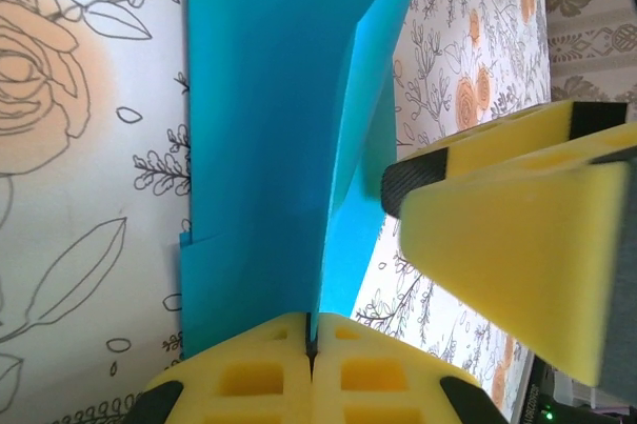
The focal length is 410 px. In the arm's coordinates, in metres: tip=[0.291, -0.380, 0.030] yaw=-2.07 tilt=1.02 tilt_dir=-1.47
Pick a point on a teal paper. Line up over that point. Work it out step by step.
Teal paper: at (290, 74)
Where the gripper would land: (311, 332)
Offset right in the image ≈ -0.006 m
Offset up in the image ≈ 0.058 m
Image right, in the arm's axes = (cos(yaw), sin(yaw)) = (cos(-2.07), sin(-2.07)) = (-0.479, -0.878)
Image up, in the arm's axes = (-sin(yaw), cos(yaw)) = (0.878, -0.479)
Move = offset right · image right + offset up · image up = -0.006 · (-0.479, -0.878) + 0.058 · (0.878, -0.479) = (0.054, -0.023) m
New position = tip + move = (0.291, -0.380) + (0.054, -0.023) = (0.345, -0.403) m
Length of the move = √(0.054² + (-0.023)²) = 0.059 m
Already lined up (within 0.02 m)? 0.059 ≥ 0.02, so no
